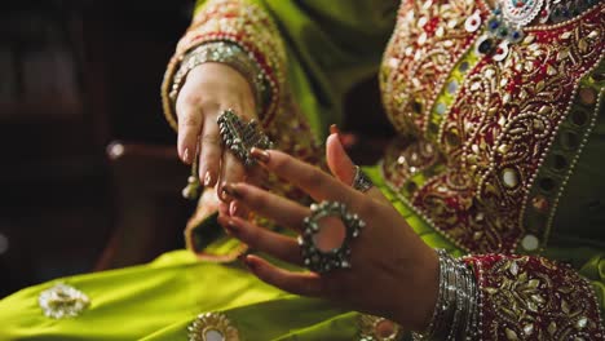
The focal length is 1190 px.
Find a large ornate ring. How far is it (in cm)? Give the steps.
Location: (313, 231)
Edges: (317, 271), (338, 202)
Size in pixels = √((338 - 317)² + (271 - 202)²) = 72 px
Physical size ≈ 4.5 cm
Depth = focal length · physical size / size in pixels = 1190 · 4.5 / 72 = 74.4 cm
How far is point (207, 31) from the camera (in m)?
1.052
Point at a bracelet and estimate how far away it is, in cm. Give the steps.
Location: (221, 57)
Edges: (181, 62), (263, 72)
Size in pixels = √((263 - 181)² + (72 - 62)²) = 83 px
Physical size ≈ 7.0 cm
Depth = focal length · physical size / size in pixels = 1190 · 7.0 / 83 = 100.4 cm
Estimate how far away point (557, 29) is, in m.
0.894
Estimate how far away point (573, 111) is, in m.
0.878
